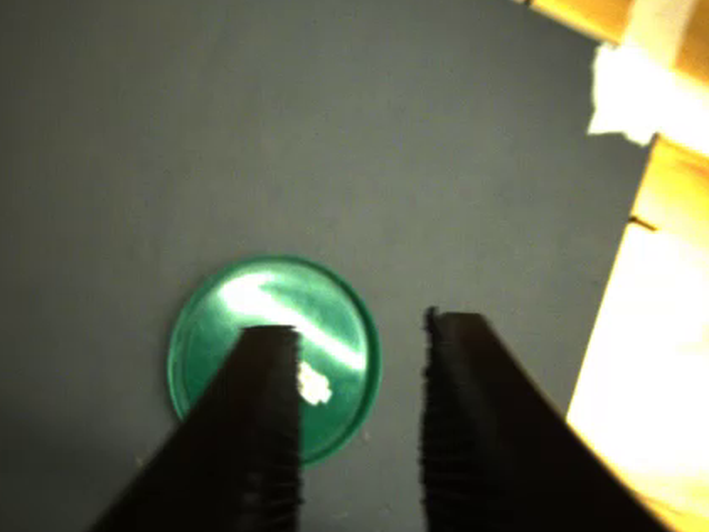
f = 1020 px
In this image, the depth of the lid near <346, 332> is roughly 344 millimetres.
A straight line from point <585, 64> to the lid near <346, 332> would be 127 millimetres long.
Looking through the camera, point <615, 386> is about 372 millimetres away.
The distance between the lens and point <411, 514> is 355 millimetres.
The distance of point <615, 386> from point <305, 167> is about 140 millimetres.
In this image, the depth of point <150, 147> is roughly 318 millimetres.
The depth of point <305, 167> is 332 millimetres.
Measured from the camera, point <506, 186> is 348 millimetres away.
